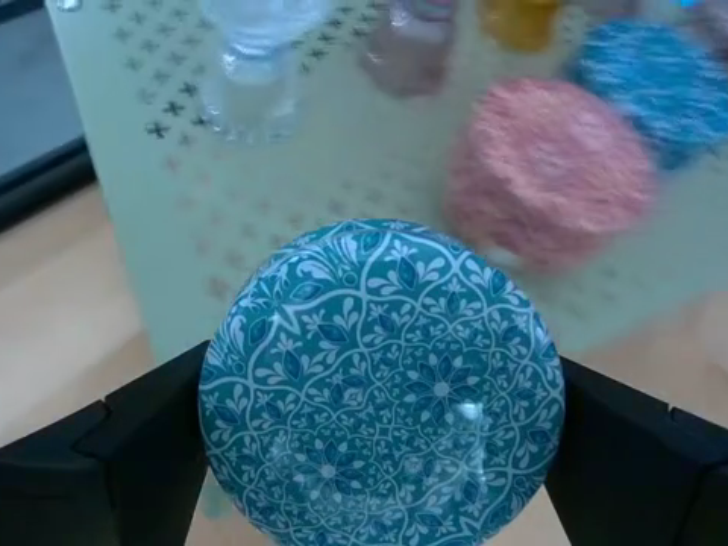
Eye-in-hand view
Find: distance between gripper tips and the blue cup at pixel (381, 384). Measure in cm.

3 cm

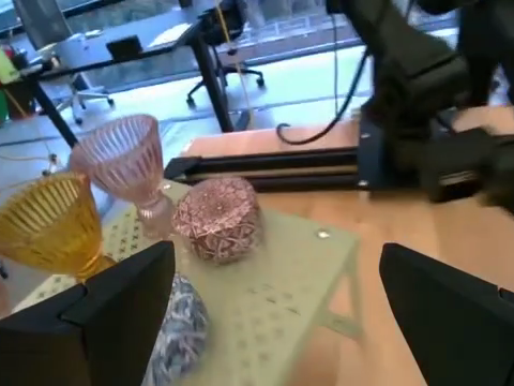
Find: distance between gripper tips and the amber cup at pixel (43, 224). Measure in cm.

15 cm

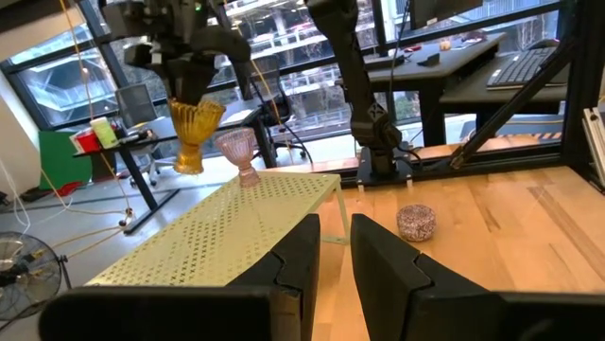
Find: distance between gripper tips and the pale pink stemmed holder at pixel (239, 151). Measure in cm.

42 cm

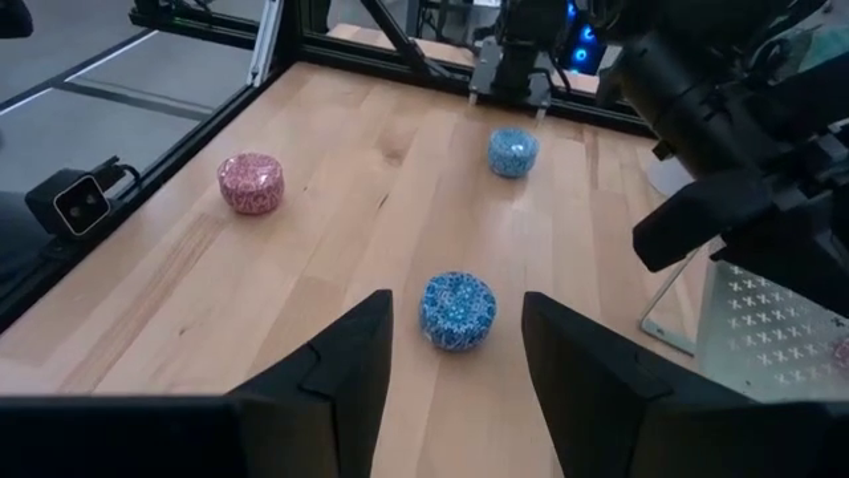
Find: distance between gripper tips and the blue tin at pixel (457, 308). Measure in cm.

24 cm

